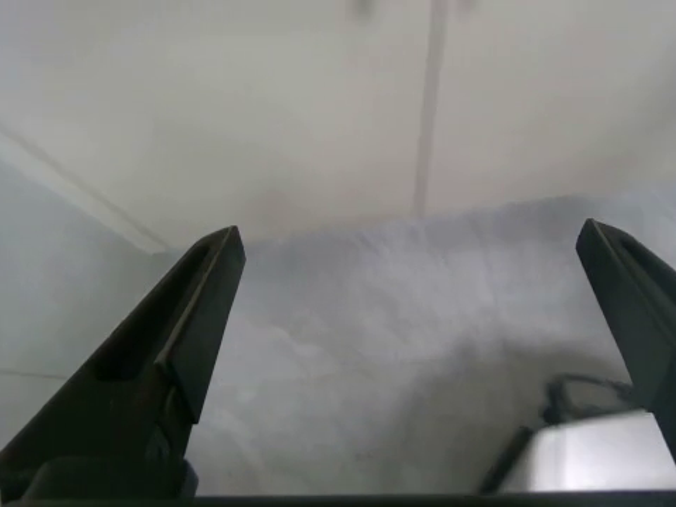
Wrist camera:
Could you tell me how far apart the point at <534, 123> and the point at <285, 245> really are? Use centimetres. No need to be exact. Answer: 49 cm
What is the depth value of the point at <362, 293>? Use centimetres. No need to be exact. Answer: 81 cm
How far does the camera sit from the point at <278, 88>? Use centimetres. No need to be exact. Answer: 40 cm
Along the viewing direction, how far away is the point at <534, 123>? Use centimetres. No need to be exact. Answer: 50 cm
